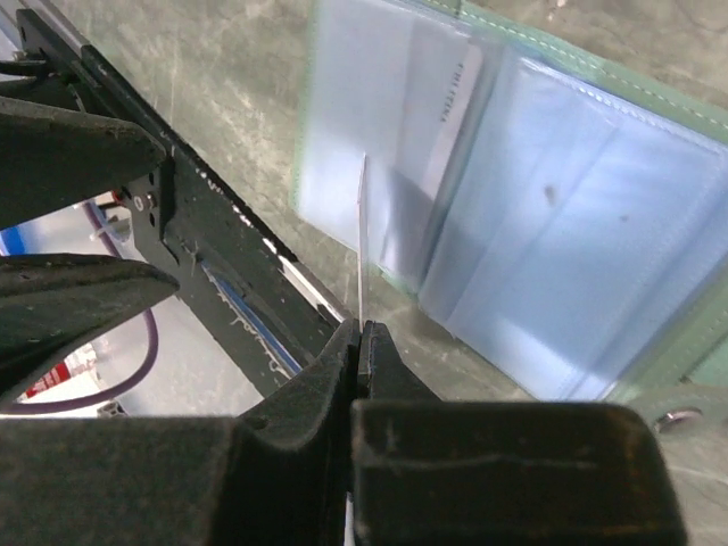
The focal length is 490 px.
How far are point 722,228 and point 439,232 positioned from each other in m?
0.08

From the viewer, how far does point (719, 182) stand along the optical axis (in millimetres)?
103

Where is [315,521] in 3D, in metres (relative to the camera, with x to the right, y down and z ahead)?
(-0.006, 0.030, 0.060)

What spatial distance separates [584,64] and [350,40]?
0.257 ft

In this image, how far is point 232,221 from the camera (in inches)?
10.95

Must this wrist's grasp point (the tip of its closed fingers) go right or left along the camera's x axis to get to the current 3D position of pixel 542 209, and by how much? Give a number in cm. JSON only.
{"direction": "right", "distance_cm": 4.9}

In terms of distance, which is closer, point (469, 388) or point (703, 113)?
point (703, 113)

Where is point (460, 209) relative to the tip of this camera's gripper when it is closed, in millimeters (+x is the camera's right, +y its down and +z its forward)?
(30, -38, 6)

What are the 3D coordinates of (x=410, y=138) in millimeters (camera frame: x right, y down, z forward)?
(15, -44, 159)

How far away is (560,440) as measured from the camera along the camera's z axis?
0.106 feet

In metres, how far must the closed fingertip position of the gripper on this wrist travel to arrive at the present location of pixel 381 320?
0.07

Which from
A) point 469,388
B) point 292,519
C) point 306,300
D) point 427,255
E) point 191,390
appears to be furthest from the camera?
point 191,390

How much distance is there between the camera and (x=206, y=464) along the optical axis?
0.106 ft

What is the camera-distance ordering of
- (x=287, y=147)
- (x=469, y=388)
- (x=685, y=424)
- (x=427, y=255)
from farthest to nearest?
1. (x=287, y=147)
2. (x=469, y=388)
3. (x=427, y=255)
4. (x=685, y=424)

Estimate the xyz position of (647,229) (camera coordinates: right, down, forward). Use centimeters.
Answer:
(6.9, -1.1, 11.7)

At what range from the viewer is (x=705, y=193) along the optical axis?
0.11 m

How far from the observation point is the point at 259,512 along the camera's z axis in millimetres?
42

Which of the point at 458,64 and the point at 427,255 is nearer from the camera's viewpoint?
the point at 458,64

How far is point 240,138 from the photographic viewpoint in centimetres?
24.3

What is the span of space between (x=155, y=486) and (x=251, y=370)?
11.79 inches

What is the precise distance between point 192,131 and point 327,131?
11.7 centimetres

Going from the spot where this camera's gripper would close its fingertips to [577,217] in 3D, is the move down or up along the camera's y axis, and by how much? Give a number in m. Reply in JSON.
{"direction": "up", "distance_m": 0.033}

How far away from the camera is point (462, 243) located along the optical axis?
15.9 cm

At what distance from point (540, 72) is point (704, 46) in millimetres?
35

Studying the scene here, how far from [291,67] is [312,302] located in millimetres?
110

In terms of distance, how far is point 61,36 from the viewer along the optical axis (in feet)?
1.14

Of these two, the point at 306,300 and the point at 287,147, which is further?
the point at 306,300
